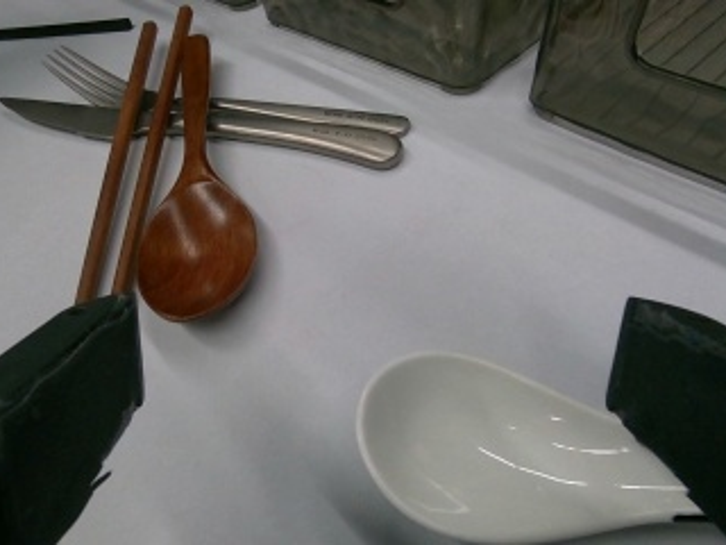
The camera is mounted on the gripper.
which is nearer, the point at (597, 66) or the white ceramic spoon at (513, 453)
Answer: The white ceramic spoon at (513, 453).
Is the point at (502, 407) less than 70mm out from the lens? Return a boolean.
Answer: False
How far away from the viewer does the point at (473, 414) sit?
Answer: Roughly 122mm.
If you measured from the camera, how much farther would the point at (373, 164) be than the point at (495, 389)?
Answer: Roughly 71mm.
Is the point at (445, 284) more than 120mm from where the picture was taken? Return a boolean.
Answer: True
